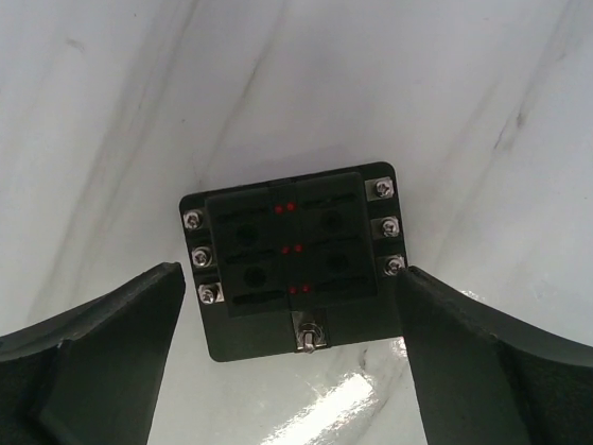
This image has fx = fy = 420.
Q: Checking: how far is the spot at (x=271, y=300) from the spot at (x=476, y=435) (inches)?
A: Around 3.5 in.
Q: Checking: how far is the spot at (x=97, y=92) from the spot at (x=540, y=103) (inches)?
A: Around 6.8 in.
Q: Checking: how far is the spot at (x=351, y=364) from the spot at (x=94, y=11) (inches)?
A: Around 6.9 in.
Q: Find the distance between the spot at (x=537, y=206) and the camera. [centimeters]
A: 16.2 cm.
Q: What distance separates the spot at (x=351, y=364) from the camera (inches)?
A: 6.8 in or so.
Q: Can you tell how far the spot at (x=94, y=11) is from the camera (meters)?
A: Looks like 0.160 m.
